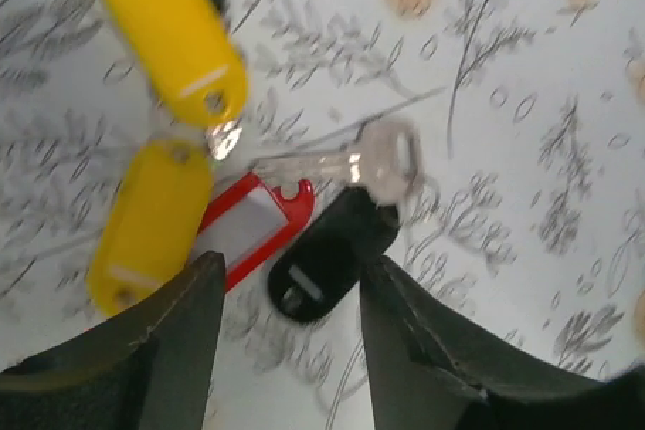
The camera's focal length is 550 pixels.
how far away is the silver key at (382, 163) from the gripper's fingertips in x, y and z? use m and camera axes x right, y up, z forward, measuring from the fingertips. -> (0.028, 0.029, 0.018)
